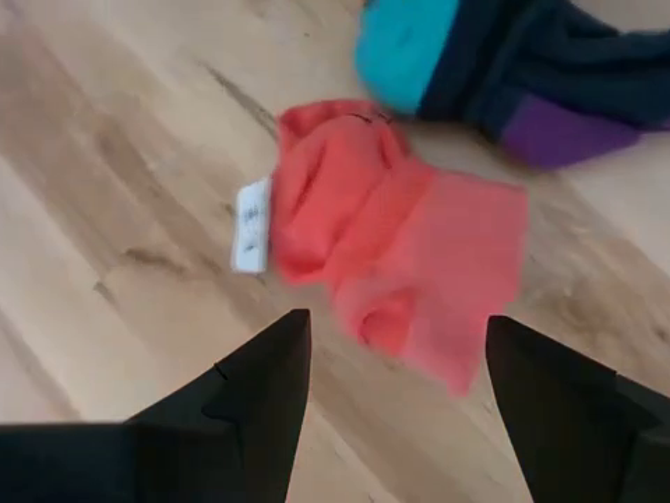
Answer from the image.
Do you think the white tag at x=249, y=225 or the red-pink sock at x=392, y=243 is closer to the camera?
The red-pink sock

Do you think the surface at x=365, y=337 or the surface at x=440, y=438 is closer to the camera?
The surface at x=365, y=337

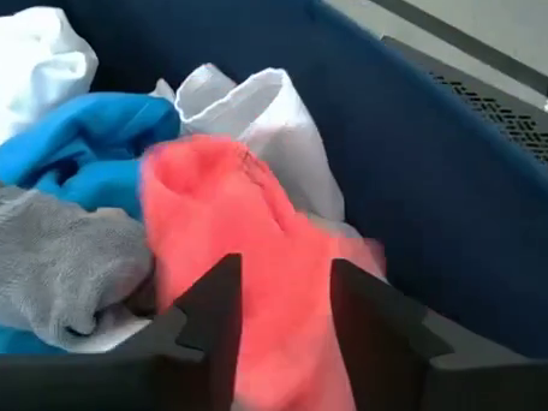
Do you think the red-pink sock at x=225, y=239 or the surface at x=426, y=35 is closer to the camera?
The red-pink sock at x=225, y=239

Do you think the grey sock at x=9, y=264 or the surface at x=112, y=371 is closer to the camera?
The surface at x=112, y=371

